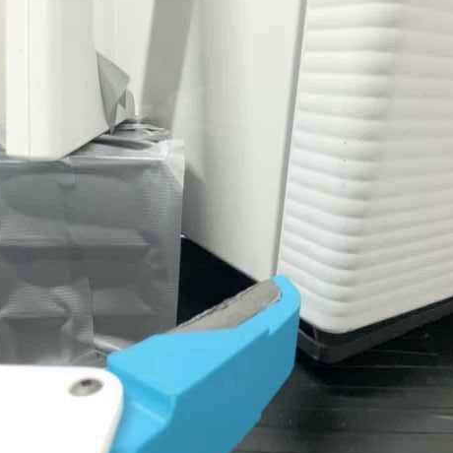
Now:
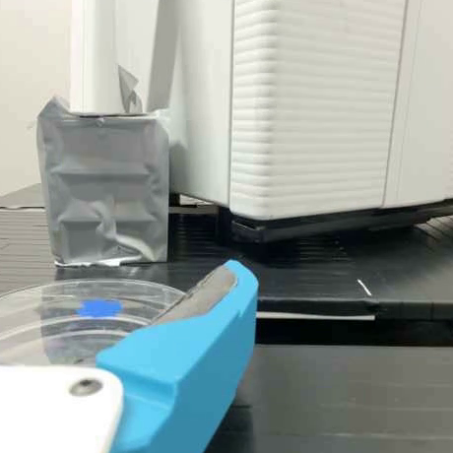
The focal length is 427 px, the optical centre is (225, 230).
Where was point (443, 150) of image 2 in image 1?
out of view
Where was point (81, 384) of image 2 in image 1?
on the gripper
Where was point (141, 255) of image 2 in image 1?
hidden
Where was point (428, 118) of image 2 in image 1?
out of view
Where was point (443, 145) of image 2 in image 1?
out of view
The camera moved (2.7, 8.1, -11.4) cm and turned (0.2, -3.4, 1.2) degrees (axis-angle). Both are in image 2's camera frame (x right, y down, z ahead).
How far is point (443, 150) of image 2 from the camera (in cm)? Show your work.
Match in image 1: out of view, so can't triangulate
Estimated depth ≈ 37.2 cm
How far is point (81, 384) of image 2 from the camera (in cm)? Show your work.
Match in image 1: it moves with the camera, so can't triangulate
Estimated depth ≈ 6.9 cm
